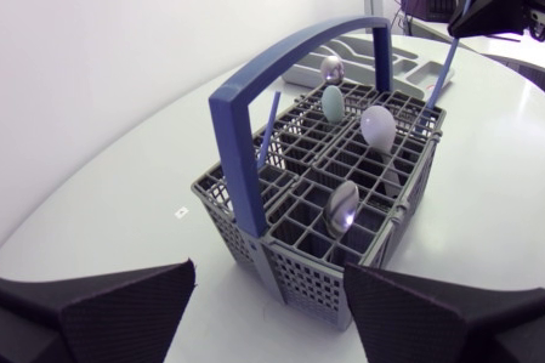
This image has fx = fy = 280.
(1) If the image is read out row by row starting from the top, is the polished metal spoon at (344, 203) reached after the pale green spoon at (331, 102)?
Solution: yes
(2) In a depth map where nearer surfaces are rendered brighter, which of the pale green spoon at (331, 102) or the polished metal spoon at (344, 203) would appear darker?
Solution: the pale green spoon
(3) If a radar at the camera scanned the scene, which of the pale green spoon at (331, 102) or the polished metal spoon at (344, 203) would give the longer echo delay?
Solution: the pale green spoon
